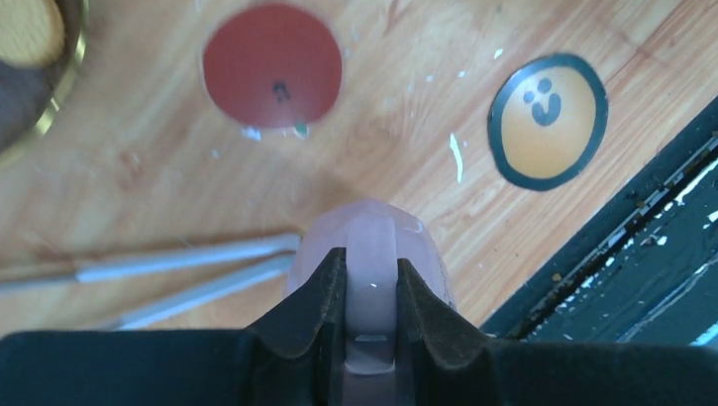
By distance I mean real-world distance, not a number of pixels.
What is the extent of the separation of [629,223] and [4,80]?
16.96 inches

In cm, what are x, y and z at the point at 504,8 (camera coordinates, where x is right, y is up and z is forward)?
(9.1, 12.1, 26.2)

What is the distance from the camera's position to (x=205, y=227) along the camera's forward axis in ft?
0.986

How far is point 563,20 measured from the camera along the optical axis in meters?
0.265

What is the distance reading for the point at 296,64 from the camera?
268 millimetres

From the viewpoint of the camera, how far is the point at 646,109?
0.934 feet

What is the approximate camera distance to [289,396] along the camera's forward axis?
5.1 centimetres

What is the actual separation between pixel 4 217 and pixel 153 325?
0.121m

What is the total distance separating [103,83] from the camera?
0.268m

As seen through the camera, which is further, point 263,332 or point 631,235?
point 631,235

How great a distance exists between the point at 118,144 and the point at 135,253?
77 mm

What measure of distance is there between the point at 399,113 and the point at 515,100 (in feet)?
0.254

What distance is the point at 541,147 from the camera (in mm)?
290

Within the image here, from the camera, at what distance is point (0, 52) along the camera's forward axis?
0.243 meters

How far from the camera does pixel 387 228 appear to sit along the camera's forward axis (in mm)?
141

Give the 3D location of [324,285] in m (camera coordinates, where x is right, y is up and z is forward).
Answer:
(-0.008, -0.020, 0.106)

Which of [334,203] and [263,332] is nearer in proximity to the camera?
[263,332]

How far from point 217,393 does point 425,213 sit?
0.277m

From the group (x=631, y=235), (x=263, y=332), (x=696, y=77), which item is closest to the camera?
(x=263, y=332)

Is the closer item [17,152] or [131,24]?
[131,24]

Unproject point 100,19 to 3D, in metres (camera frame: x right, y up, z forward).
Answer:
(-0.152, 0.108, 0.256)

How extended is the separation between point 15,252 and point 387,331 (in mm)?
307

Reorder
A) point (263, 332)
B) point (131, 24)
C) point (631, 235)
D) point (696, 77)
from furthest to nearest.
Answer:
point (631, 235) → point (696, 77) → point (131, 24) → point (263, 332)
